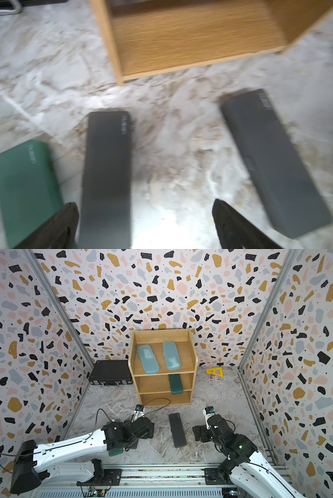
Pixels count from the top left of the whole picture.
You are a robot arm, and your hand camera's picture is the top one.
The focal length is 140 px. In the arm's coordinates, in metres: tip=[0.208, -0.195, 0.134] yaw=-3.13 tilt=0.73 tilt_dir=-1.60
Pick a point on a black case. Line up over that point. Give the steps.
Black case: at (106, 172)
Where the gripper would land: (142, 186)
Gap right in the picture ~ -0.051 m
Gap up in the picture ~ 0.020 m
Picture right, in the arm's axes = (cos(yaw), sin(yaw)) = (cos(-3.13), sin(-3.13)) = (-1.000, -0.012)
Picture up, in the arm's axes = (-sin(yaw), cos(yaw)) = (0.012, -1.000)
Move = gap right * picture right + gap up * picture up = -0.051 * (-1.000, -0.012) + 0.020 * (0.012, -1.000) = (0.051, -0.019) m
New position = tip + move = (0.208, -0.195) + (0.051, -0.019) = (0.259, -0.214) m
Length of the move = sqrt(0.051**2 + (-0.019)**2) = 0.054 m
Lined up before the move (within 0.02 m)? 0.054 >= 0.02, so no
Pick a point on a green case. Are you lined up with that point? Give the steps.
Green case: at (25, 190)
Where the gripper would land: (142, 186)
Gap right in the picture ~ -0.161 m
Gap up in the picture ~ -0.001 m
Picture right, in the arm's axes = (cos(yaw), sin(yaw)) = (cos(-3.13), sin(-3.13)) = (-1.000, -0.012)
Picture up, in the arm's axes = (-sin(yaw), cos(yaw)) = (0.012, -1.000)
Move = gap right * picture right + gap up * picture up = -0.161 * (-1.000, -0.012) + (-0.001) * (0.012, -1.000) = (0.161, 0.003) m
New position = tip + move = (0.208, -0.195) + (0.161, 0.003) = (0.369, -0.192) m
Length of the move = sqrt(0.161**2 + 0.003**2) = 0.161 m
Lined up (within 0.02 m)? 0.161 >= 0.02, so no
